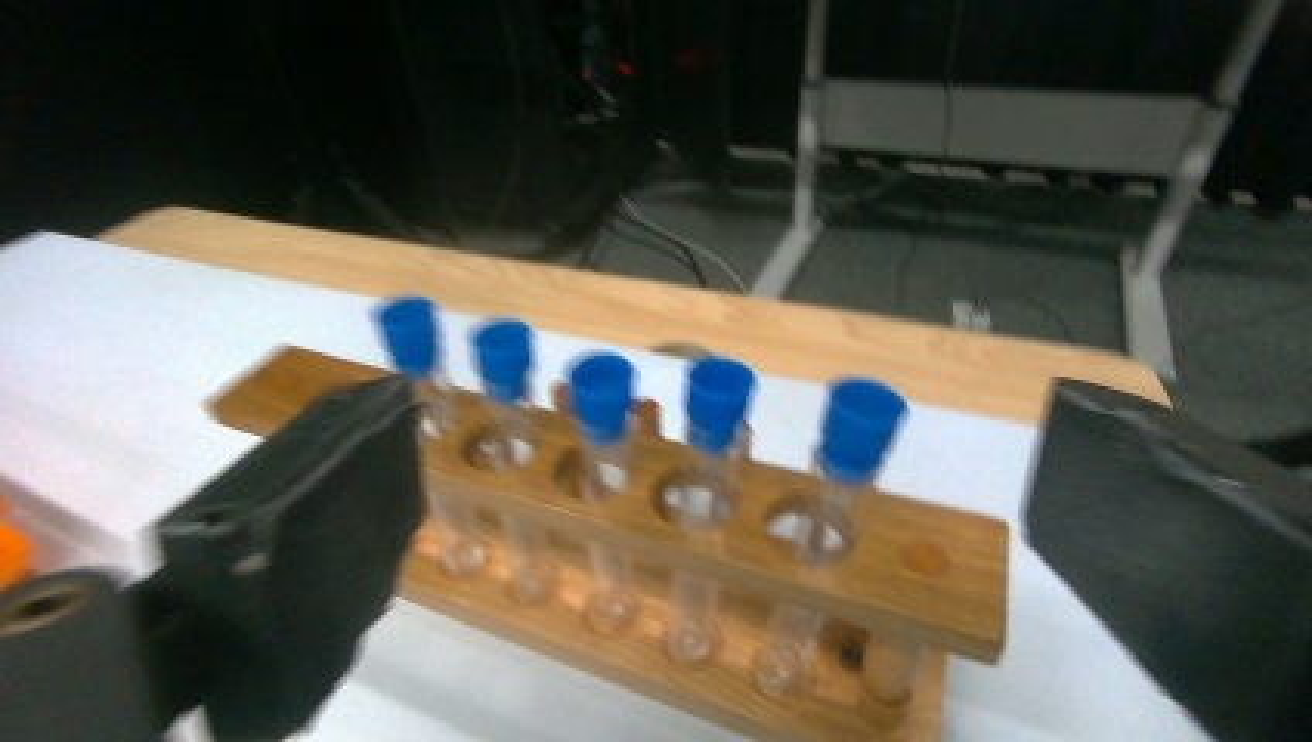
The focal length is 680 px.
[request] After a horizontal flip of the image, would the blue cap near (722, 378) sit on the right side of the blue-capped test tube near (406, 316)?
A) yes
B) no
[reply] B) no
[request] Drawing a vertical line through the blue cap near (722, 378), how many of the blue-capped test tube and the blue cap near (722, 378) lie strictly to its right in the picture: one or none?
A) one
B) none
[reply] B) none
[request] Say someone nudges the wooden tube rack near (914, 588) straight away from the middle of the picture. Would it slide left or right?
A) left
B) right
[reply] B) right
